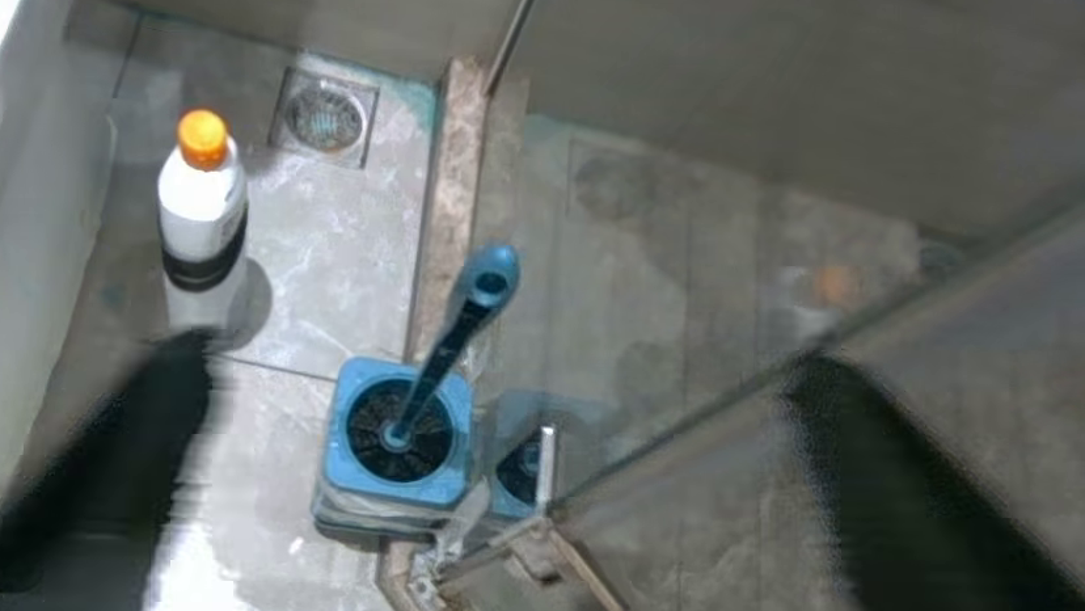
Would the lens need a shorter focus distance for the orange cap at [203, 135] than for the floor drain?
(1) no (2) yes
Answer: (2) yes
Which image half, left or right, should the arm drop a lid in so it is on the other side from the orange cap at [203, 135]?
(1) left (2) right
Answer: (2) right
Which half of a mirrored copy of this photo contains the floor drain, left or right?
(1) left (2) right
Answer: (2) right
